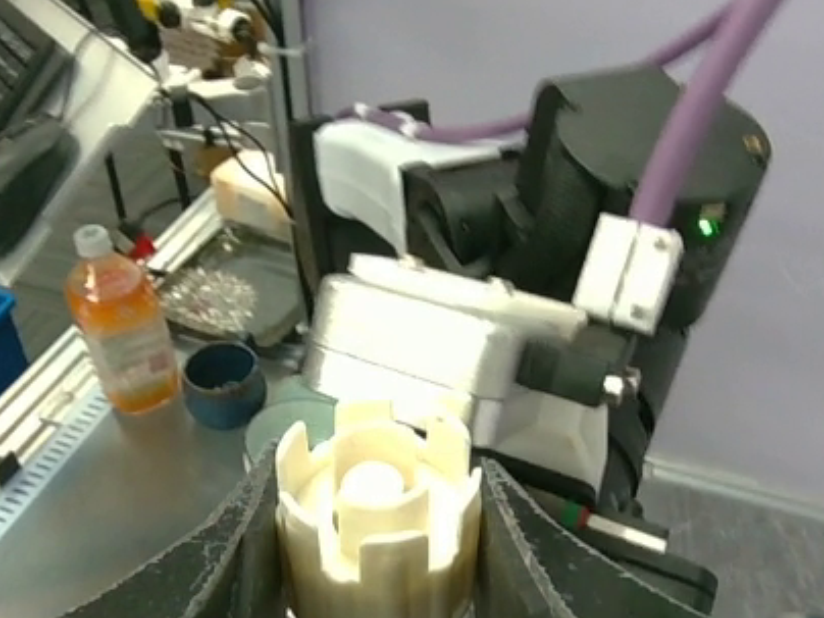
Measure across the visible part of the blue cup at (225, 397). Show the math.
Actual span ≈ 9.1 cm
Edge pixels: (221, 343), (228, 429)
Span in pixels = √((228 - 221)² + (429 - 343)²) = 86 px
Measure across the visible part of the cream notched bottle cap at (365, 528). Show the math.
Actual span ≈ 3.0 cm
Edge pixels: (280, 528), (478, 528)
Span in pixels = 478 - 280 = 198 px
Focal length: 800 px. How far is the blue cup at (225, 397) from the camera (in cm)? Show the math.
Distance = focal length · actual span / span in pixels = 800 · 9.1 / 86 = 84.7 cm
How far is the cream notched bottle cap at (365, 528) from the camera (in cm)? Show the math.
Distance = focal length · actual span / span in pixels = 800 · 3.0 / 198 = 12.1 cm
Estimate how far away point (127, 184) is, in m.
2.46
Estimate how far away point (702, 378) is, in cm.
76.8
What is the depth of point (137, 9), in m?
1.24
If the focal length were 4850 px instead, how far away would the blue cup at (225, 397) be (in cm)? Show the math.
Distance = focal length · actual span / span in pixels = 4850 · 9.1 / 86 = 513.2 cm
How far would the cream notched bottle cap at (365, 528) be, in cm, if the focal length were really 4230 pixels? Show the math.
Distance = focal length · actual span / span in pixels = 4230 · 3.0 / 198 = 64.1 cm
